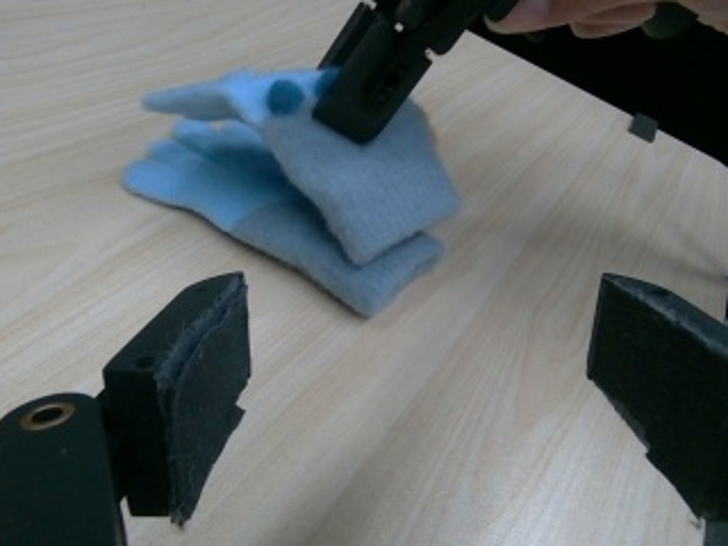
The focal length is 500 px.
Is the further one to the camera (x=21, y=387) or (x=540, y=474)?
(x=540, y=474)

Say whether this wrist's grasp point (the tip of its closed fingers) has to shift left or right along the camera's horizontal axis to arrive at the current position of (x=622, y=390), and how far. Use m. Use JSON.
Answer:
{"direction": "right", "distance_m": 0.034}

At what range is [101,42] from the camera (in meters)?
0.28

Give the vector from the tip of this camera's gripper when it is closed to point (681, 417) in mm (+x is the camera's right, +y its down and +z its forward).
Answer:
(36, 15, -38)

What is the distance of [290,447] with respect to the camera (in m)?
0.15

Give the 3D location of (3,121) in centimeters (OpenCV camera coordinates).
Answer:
(-15.8, -6.6, 21.9)

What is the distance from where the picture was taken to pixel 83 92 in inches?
9.76

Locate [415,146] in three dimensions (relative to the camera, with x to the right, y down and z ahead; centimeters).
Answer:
(2.0, -4.9, 19.0)

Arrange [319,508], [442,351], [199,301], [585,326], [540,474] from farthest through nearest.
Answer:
[585,326]
[442,351]
[540,474]
[319,508]
[199,301]

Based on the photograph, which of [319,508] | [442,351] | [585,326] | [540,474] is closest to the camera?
[319,508]

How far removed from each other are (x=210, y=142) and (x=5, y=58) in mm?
121

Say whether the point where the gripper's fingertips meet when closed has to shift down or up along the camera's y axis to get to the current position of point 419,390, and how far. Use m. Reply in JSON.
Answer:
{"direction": "down", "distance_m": 0.034}

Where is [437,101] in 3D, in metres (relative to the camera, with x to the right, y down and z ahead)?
(0.052, -0.119, 0.342)

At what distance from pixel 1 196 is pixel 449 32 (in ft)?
0.57

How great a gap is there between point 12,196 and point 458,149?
0.23m

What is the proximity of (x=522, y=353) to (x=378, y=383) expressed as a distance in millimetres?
65

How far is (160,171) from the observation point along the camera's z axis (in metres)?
0.21

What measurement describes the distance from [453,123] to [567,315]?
15.9cm

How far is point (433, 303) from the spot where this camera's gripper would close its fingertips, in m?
0.10

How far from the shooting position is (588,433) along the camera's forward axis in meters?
0.18

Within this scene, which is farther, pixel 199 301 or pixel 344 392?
pixel 344 392

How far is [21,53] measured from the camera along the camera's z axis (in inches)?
10.15

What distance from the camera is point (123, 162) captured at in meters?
0.22

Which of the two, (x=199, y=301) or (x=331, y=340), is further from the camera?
(x=331, y=340)

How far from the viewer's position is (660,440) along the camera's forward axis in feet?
0.26

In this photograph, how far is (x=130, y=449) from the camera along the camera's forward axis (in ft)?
0.22

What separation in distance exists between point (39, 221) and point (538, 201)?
24.4cm
